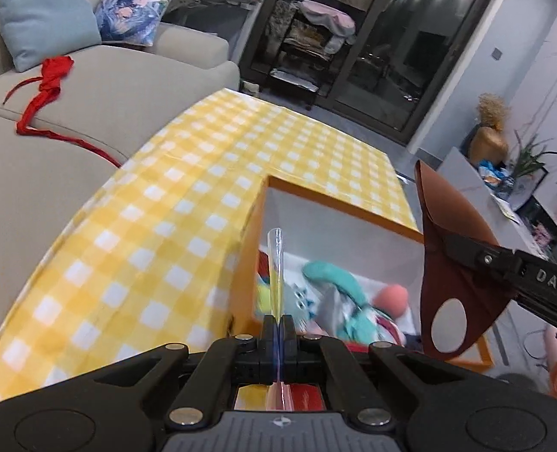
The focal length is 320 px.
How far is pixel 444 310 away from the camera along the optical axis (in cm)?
20.2

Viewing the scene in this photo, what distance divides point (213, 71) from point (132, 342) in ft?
3.488

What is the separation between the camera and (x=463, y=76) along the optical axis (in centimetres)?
215.3

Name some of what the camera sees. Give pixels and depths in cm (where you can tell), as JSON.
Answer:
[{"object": "thin clear plastic strip", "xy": [276, 269]}, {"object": "teal plush", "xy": [340, 282], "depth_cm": 40.4}, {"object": "orange-rimmed box", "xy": [336, 202], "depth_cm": 40.3}, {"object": "yellow checked cloth", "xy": [194, 166], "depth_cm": 54.5}, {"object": "red cloth", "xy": [50, 78], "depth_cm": 56.3}]

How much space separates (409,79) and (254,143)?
2365 mm

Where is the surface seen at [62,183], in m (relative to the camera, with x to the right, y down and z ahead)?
(-0.333, -0.071, 0.412)

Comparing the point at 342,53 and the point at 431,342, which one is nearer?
the point at 431,342

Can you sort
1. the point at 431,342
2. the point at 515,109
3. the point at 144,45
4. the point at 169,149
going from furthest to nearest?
the point at 515,109
the point at 144,45
the point at 169,149
the point at 431,342

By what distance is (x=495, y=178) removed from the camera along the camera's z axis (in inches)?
72.59

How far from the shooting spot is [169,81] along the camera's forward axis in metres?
0.832

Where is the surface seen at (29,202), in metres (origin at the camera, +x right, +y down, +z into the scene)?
(-0.352, -0.040, 0.352)

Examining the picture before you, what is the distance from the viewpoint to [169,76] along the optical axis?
0.860 meters

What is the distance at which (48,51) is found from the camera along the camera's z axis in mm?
652

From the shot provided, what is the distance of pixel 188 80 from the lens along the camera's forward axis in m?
0.886

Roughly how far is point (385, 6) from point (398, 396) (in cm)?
278.2

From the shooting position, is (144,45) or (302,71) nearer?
(144,45)

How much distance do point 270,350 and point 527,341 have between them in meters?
1.691

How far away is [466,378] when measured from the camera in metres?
0.064
